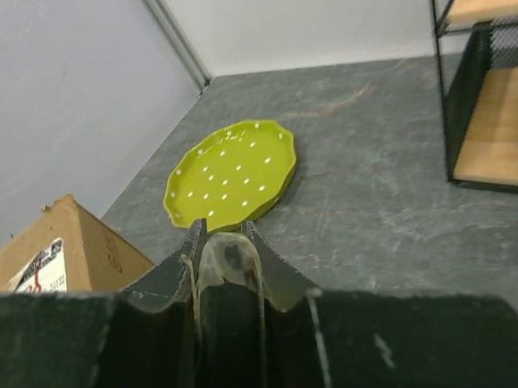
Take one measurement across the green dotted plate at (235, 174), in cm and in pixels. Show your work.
Real size: about 19.2 cm
Edges: (163, 202), (294, 153)
Size in pixels = sqrt((294 - 163)^2 + (202 - 153)^2) = 140 px
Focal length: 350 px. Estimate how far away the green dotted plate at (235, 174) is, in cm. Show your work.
Distance = focal length * real size / size in pixels = 350 * 19.2 / 140 = 48.0 cm
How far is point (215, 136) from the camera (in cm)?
54.0
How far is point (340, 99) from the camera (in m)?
0.493
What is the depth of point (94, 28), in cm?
61.4
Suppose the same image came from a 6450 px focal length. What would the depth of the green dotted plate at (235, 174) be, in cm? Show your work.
Distance = focal length * real size / size in pixels = 6450 * 19.2 / 140 = 884.6 cm
